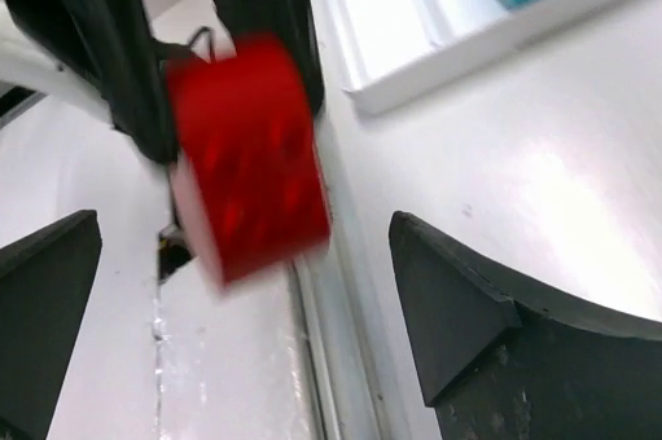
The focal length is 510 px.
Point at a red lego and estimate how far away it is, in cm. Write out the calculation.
Position in the image: (246, 187)
Edge pixels: (217, 61), (272, 264)
Span in pixels = sqrt((272 - 217)^2 + (264 - 61)^2) = 210 px
Actual span: about 5.1 cm
Distance from the camera = focal length * actual span / span in pixels = 510 * 5.1 / 210 = 12.4 cm
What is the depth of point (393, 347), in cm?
35.1
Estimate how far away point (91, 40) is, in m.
0.13
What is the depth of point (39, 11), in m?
0.15
